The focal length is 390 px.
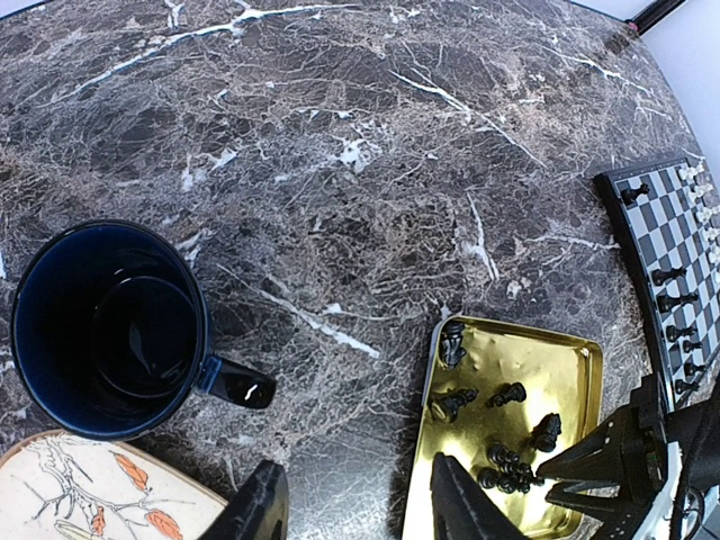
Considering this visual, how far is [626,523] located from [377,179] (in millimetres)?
264

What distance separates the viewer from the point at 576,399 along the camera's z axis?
11.04 inches

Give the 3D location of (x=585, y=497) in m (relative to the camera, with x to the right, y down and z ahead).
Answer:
(0.159, 0.153, 0.197)

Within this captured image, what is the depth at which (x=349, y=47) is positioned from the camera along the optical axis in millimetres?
292

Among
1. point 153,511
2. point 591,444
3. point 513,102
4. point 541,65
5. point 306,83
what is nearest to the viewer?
point 153,511

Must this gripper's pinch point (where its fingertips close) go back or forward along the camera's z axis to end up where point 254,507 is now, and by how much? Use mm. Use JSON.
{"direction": "back", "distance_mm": 25}

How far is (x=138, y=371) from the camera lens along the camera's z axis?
7.87 inches

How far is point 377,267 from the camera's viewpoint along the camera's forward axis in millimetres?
257

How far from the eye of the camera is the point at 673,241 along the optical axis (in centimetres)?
35.1

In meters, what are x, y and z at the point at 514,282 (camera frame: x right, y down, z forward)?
(0.129, 0.009, 0.286)

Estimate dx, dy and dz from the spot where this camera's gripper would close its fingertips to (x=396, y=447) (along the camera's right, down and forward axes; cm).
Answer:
(2.8, 6.1, 14.2)

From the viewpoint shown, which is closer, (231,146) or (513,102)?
(231,146)

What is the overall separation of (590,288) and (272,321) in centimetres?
28.0

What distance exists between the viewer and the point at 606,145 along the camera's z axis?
369 millimetres

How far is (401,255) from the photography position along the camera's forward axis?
0.865 ft

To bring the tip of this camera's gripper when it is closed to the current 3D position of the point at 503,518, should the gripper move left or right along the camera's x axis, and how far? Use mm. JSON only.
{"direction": "right", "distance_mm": 27}

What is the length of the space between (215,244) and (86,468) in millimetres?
162

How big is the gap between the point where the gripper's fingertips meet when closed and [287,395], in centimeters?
13.9

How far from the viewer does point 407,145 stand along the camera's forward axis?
28.5cm

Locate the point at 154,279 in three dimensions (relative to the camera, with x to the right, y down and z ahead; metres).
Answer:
(-0.116, 0.005, 0.210)

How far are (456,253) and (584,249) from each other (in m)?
0.149

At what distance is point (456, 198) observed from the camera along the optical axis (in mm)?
286

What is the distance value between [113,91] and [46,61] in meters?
0.085

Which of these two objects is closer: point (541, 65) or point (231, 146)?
point (231, 146)

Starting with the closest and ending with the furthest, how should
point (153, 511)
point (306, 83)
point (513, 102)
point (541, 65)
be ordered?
1. point (153, 511)
2. point (306, 83)
3. point (513, 102)
4. point (541, 65)

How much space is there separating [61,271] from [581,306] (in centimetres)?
37.6

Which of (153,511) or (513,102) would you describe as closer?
(153,511)
